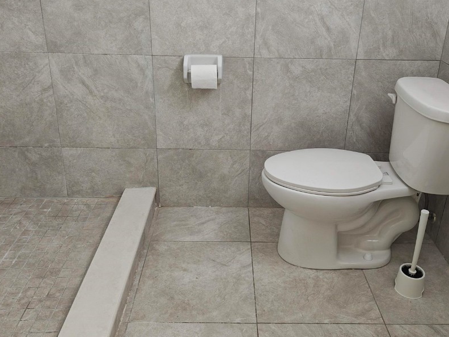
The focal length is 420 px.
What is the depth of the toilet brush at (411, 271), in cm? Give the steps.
Edges: (422, 209), (409, 298)
Actual size across the view ~ 34.1 cm
Apparent size = sqrt((422 - 409)**2 + (298 - 209)**2) = 90 px
Depth = focal length * actual size / apparent size = 420 * 34.1 / 90 = 159.1 cm
